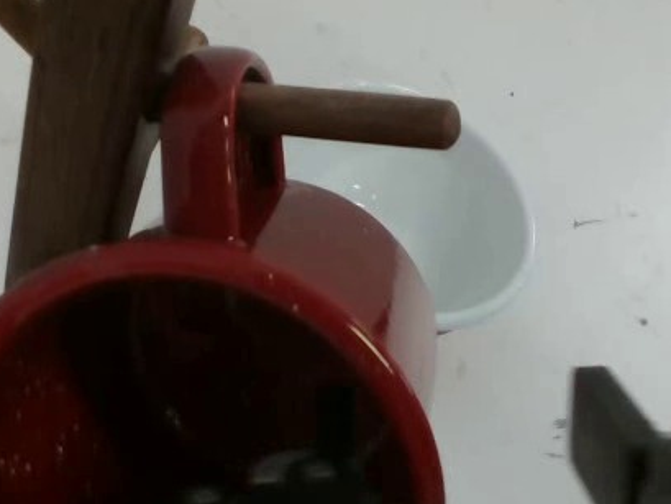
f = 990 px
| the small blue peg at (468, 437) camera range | No small blue peg in this image. |
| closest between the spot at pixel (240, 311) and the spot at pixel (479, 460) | The spot at pixel (240, 311). |
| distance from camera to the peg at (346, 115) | 0.183 metres. |
